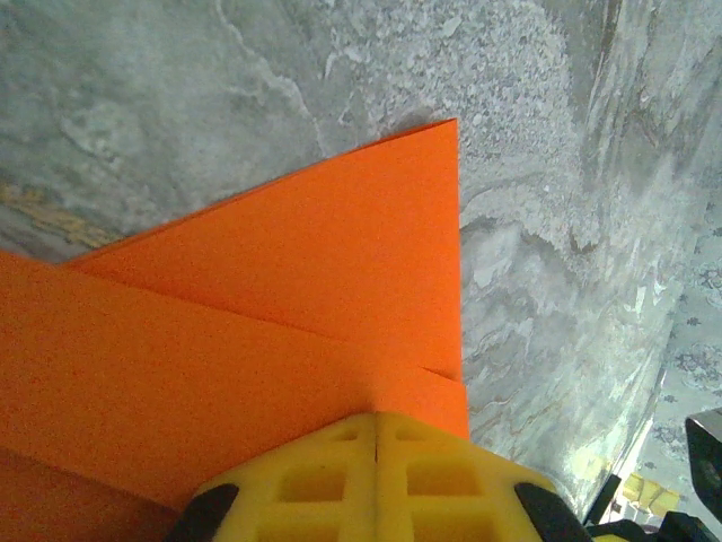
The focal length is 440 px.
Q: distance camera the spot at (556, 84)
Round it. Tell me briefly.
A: 12 centimetres, roughly.
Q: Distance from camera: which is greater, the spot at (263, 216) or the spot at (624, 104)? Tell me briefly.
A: The spot at (624, 104) is further.
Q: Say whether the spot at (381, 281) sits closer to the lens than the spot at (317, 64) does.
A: No.
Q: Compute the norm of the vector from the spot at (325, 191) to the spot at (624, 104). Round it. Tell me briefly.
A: Somewhere around 15 centimetres.
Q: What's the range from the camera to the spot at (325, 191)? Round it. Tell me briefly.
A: It's roughly 7 centimetres from the lens.
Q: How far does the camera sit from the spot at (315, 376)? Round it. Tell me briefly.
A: Approximately 8 centimetres.
